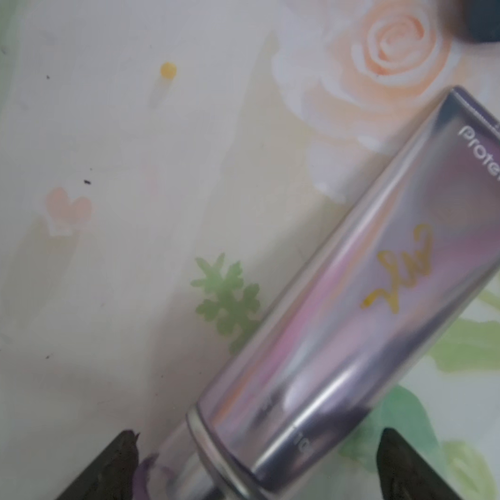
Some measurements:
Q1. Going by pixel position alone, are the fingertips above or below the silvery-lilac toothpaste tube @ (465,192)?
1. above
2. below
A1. 2

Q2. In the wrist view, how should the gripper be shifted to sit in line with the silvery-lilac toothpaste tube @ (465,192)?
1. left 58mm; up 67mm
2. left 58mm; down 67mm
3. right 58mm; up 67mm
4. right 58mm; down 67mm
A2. 3

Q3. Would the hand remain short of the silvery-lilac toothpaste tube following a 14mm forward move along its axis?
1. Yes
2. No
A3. 1

